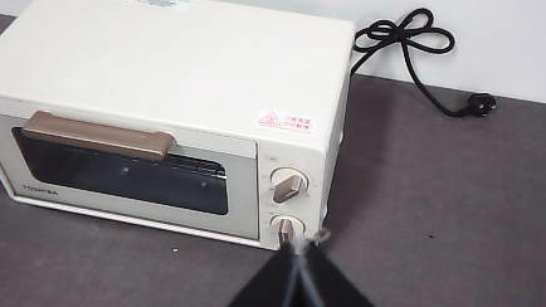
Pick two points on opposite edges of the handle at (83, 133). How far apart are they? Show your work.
Physical size ≈ 13.8 cm
Opposite edges: (25, 123), (169, 148)
Size in the image = √((169 - 25)² + (148 - 123)²) = 146 px
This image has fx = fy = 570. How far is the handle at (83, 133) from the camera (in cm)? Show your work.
Depth = focal length × physical size / size in the image = 570 × 13.8 / 146 = 53.9 cm
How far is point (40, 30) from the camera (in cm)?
60.8
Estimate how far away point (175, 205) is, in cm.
61.9
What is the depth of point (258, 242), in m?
0.636
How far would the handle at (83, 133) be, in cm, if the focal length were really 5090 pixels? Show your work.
Depth = focal length × physical size / size in the image = 5090 × 13.8 / 146 = 481.1 cm
